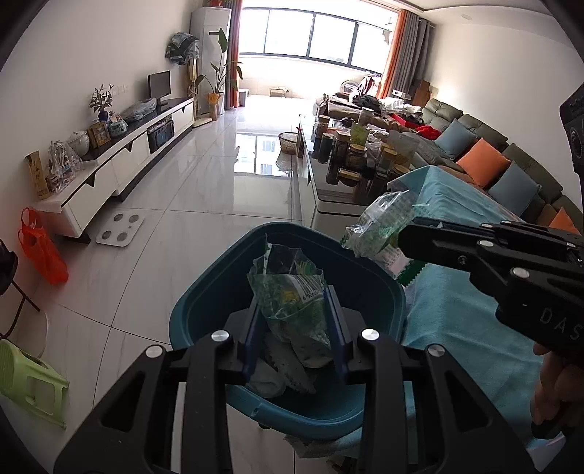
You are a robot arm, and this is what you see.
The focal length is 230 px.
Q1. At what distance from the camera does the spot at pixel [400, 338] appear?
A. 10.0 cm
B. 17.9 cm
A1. B

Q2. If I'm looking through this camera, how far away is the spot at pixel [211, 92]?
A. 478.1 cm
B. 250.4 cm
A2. B

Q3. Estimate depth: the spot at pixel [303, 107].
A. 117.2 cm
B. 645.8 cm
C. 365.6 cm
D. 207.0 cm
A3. C

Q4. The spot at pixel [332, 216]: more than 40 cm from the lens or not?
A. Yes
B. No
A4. A

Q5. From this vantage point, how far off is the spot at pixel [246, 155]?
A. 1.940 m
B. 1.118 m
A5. A

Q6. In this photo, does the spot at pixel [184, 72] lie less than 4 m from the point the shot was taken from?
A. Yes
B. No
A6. A

